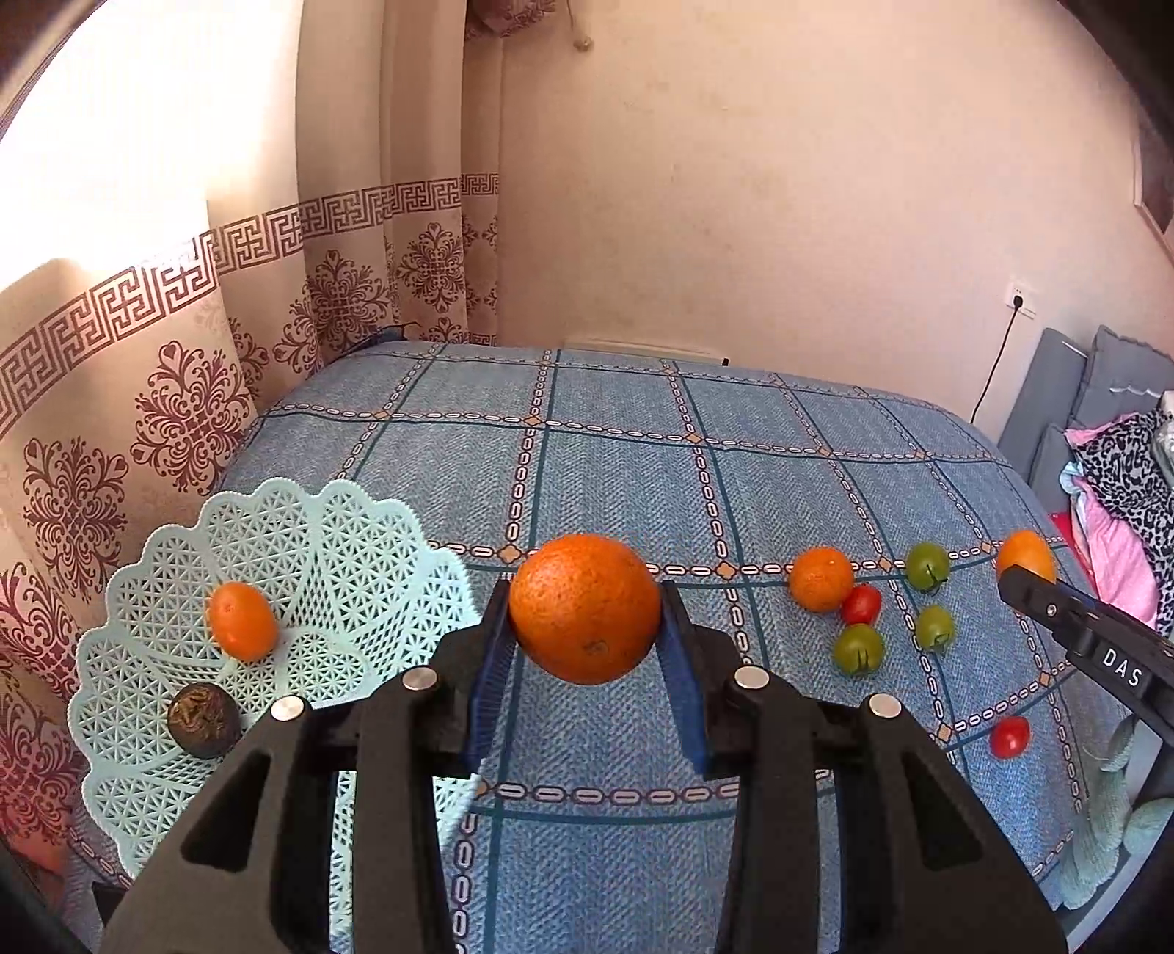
Determine whether the red tomato at pixel (862, 607) is down or up from the blue checked cloth at pixel (596, 842) in the image.
A. up B. down

A

If the red tomato at pixel (862, 607) were picked up and set down at the pale blue lattice basket at pixel (365, 601), which way would it have moved across the image: left or right?
A. left B. right

A

In this image, would the pale blue lattice basket at pixel (365, 601) be right or left of the blue checked cloth at pixel (596, 842)?
A. right B. left

B

The red tomato at pixel (862, 607) is the target. Which way does the orange at pixel (585, 601) have to move in the image to reach it, right or left?
A. left B. right

B

Is the orange at pixel (585, 601) too wide relative to a 56 mm gripper opening?
A. Yes B. No

B

Against the pale blue lattice basket at pixel (365, 601) as a reference, what is the depth of the orange at pixel (585, 601) relative to the camera? Select farther or closer.
A. farther B. closer

B

Against the blue checked cloth at pixel (596, 842), is the pale blue lattice basket at pixel (365, 601) nearer to or farther from the camera? Select closer or farther.
A. farther B. closer

A

depth check: moving the red tomato at pixel (862, 607) to the orange at pixel (585, 601), does it go closer to the camera or farther from it?
A. farther B. closer

B

